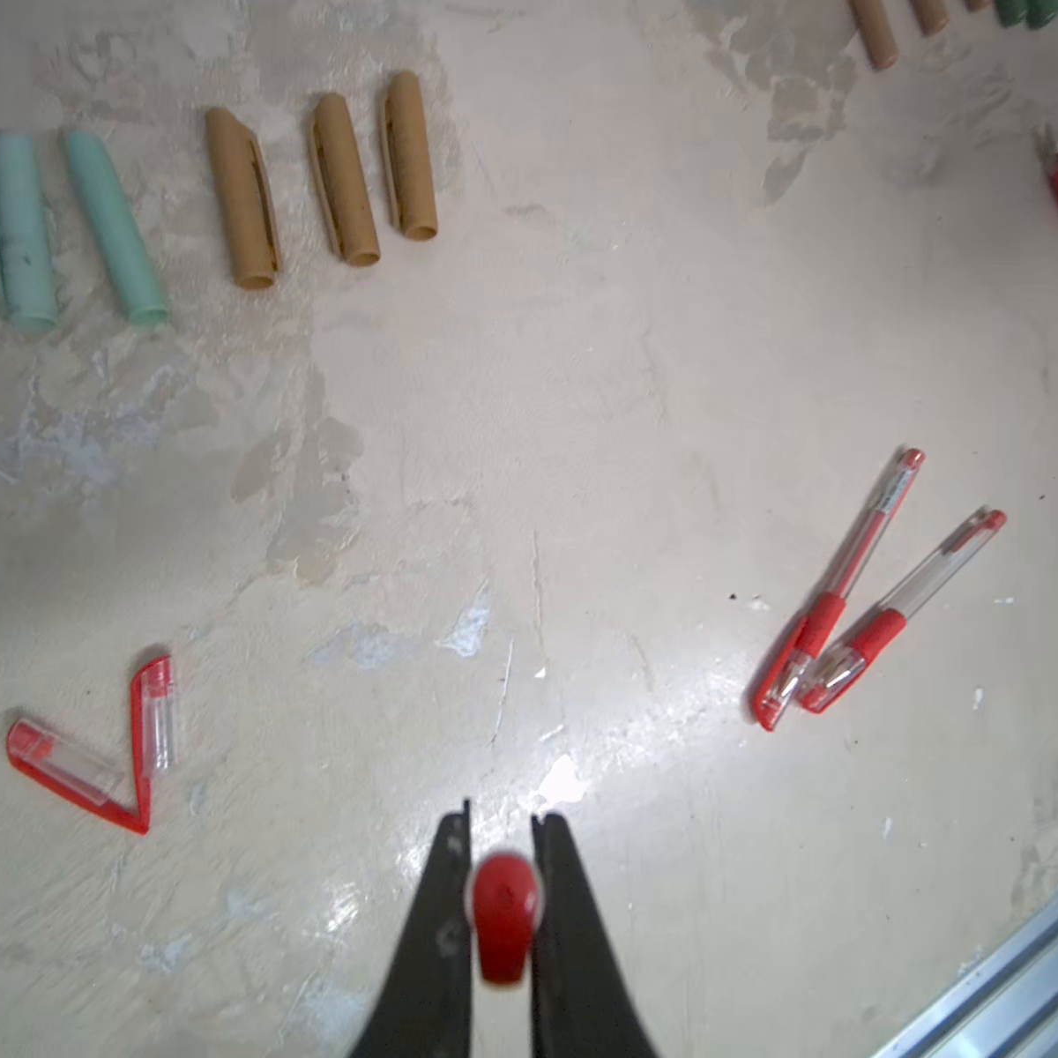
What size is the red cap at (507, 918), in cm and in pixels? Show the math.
Real span ≈ 1.7 cm
Opposite edges: (504, 849), (511, 985)
Apparent span = √((511 − 504)² + (985 − 849)²) = 136 px
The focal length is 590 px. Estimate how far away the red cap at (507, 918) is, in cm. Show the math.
Distance = focal length × real span ÷ apparent span = 590 × 1.7 ÷ 136 = 7.4 cm
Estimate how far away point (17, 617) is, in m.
0.195
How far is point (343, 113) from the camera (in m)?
0.221
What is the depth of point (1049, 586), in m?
0.320
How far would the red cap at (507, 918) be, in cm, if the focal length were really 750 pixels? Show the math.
Distance = focal length × real span ÷ apparent span = 750 × 1.7 ÷ 136 = 9.4 cm
